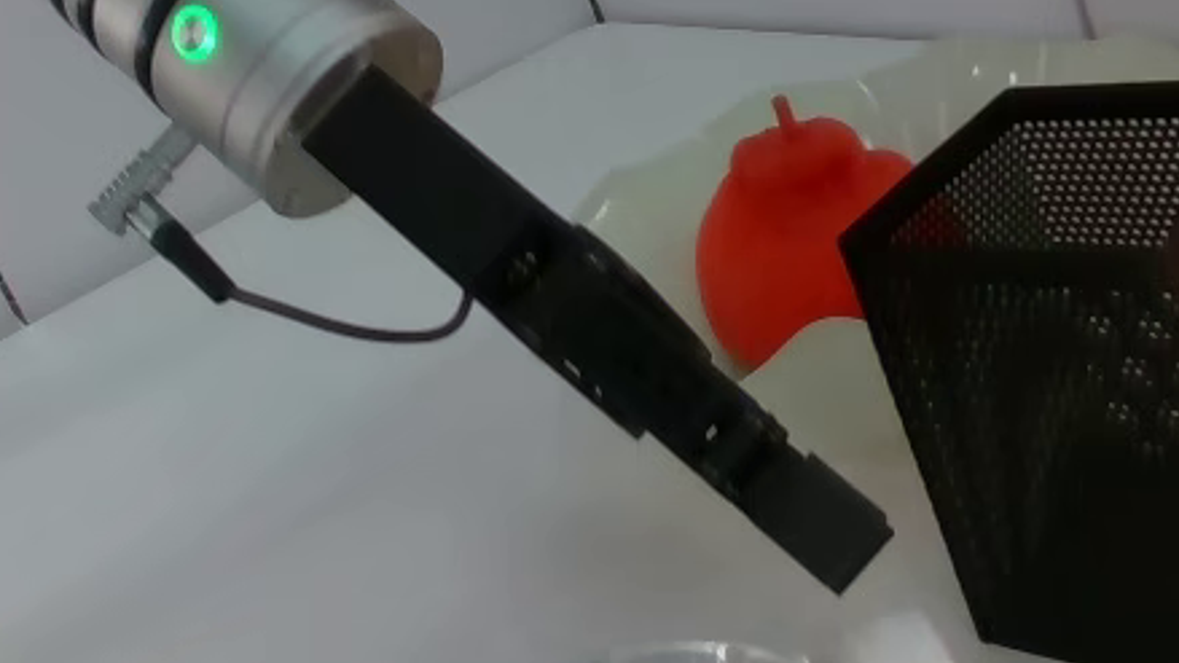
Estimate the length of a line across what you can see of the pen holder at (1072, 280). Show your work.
Physical size ≈ 13.0 cm
Opposite edges: (1070, 89), (1070, 661)
Apparent size = 661 - 89 = 572 px
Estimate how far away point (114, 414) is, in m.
0.74
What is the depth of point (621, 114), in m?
0.86
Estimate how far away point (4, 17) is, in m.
0.90
